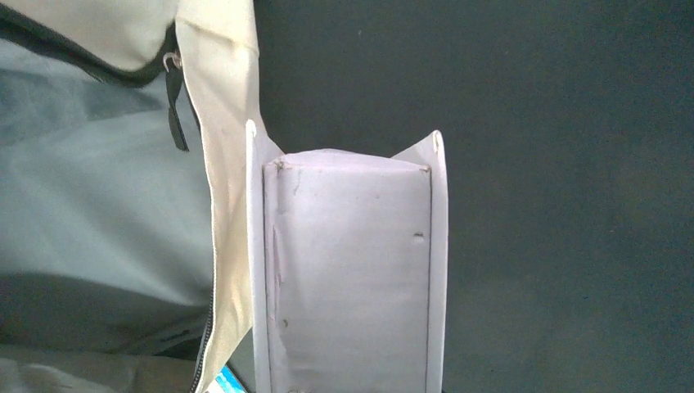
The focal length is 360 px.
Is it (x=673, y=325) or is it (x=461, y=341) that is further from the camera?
(x=673, y=325)

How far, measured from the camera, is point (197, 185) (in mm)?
288

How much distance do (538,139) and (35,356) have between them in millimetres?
437

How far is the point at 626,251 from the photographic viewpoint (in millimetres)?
365

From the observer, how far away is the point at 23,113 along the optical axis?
279mm

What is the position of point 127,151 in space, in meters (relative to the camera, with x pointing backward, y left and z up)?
(-0.285, 0.175, 0.038)

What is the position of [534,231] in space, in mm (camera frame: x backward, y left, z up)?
(-348, -190, -33)

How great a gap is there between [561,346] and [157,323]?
36.8cm

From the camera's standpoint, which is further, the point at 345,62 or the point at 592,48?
the point at 592,48

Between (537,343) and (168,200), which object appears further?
(537,343)

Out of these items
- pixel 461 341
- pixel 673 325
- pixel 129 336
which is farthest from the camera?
pixel 673 325

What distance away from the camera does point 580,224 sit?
35.8 centimetres

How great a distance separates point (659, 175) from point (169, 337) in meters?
0.51

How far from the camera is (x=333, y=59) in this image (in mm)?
330

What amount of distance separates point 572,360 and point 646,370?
87 mm

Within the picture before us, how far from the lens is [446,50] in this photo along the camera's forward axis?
13.82 inches

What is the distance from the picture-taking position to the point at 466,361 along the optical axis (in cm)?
32.5

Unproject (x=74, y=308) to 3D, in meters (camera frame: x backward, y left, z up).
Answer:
(-0.269, 0.207, -0.085)

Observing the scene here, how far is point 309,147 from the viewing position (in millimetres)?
318

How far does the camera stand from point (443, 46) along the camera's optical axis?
1.151ft

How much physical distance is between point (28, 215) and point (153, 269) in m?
0.10

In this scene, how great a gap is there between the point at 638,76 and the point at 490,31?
18.3 centimetres

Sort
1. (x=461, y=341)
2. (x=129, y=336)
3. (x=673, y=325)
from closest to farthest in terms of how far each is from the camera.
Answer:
(x=129, y=336)
(x=461, y=341)
(x=673, y=325)
